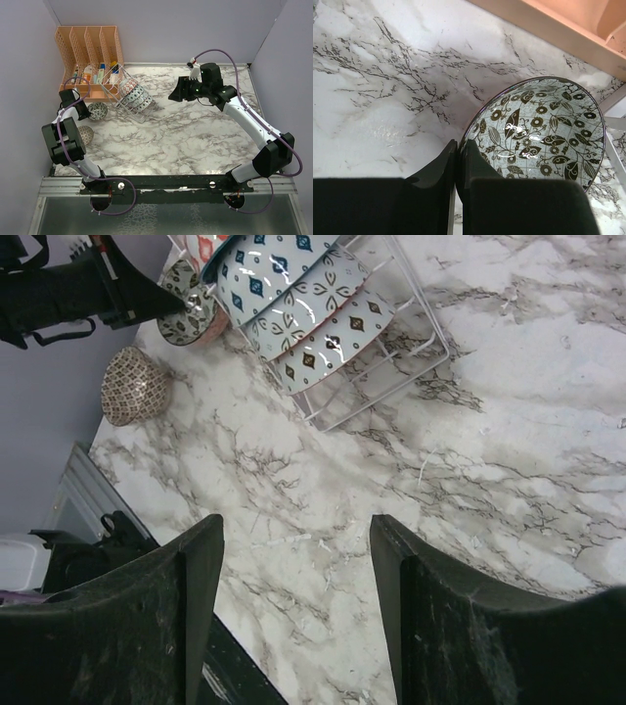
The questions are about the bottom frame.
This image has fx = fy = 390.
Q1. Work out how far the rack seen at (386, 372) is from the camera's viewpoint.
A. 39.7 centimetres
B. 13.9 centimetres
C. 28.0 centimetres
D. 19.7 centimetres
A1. A.

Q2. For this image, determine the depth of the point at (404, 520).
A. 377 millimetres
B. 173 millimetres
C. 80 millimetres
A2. A.

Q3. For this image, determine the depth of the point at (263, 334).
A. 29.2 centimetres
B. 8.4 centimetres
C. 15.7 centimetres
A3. A.

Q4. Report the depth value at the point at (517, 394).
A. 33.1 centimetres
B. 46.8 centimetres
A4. A.

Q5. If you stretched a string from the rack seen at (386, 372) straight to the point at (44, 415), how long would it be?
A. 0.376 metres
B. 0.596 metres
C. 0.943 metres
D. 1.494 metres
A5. B.

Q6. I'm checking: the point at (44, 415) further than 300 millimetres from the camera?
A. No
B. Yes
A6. B.

